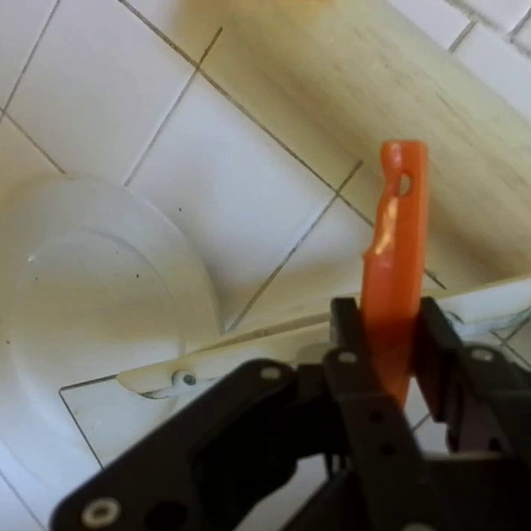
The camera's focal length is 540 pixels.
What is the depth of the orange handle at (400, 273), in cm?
15.3
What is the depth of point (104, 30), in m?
0.335
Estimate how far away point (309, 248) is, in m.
0.298
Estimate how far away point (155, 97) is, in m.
0.326
